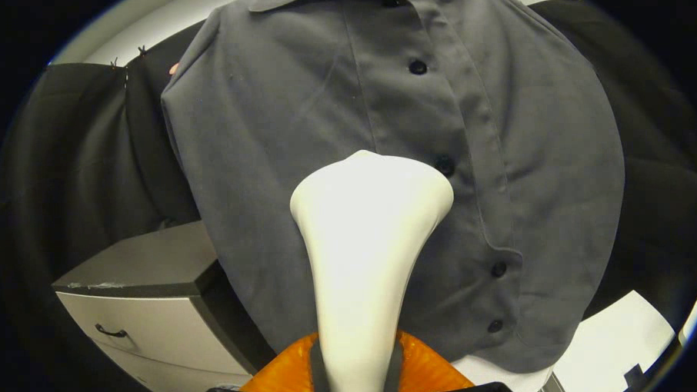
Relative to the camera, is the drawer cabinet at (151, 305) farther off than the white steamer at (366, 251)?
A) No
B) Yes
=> B
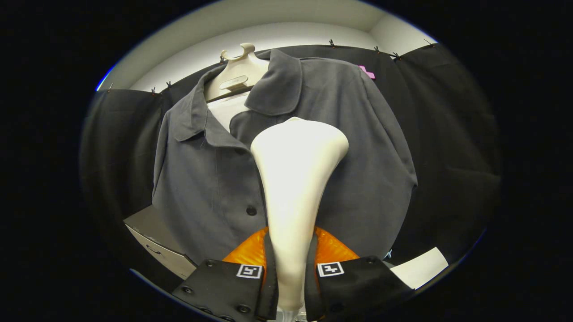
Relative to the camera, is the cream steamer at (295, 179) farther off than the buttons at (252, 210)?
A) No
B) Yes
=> A
